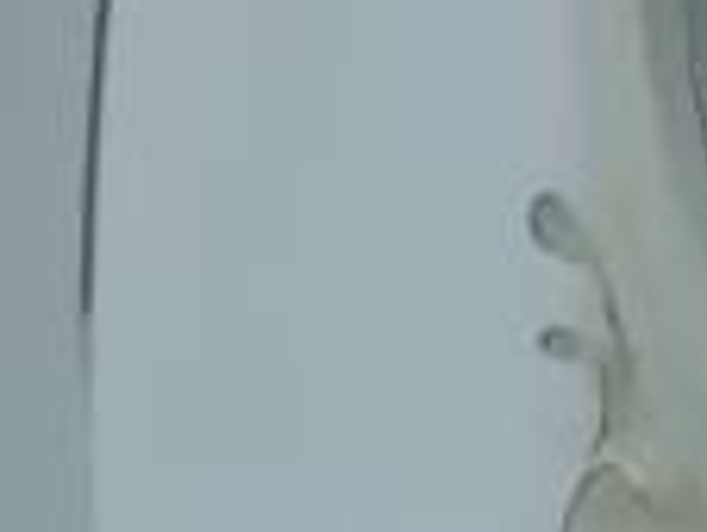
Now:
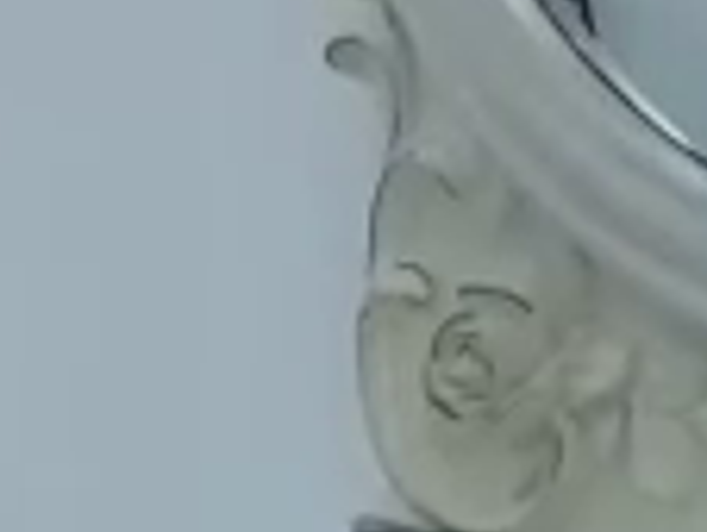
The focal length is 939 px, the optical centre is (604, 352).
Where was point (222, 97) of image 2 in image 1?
[428, 339]
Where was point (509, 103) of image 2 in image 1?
out of view
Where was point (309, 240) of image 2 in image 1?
[499, 507]
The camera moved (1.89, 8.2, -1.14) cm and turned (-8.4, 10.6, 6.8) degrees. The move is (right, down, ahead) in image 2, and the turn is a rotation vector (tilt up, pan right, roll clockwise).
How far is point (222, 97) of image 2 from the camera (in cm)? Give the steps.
Match in image 1: (428, 339)
Lens distortion: too large to triangulate
Depth ~ 51.7 cm
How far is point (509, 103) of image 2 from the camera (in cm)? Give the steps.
Match in image 1: out of view, so can't triangulate
Depth ~ 37.0 cm
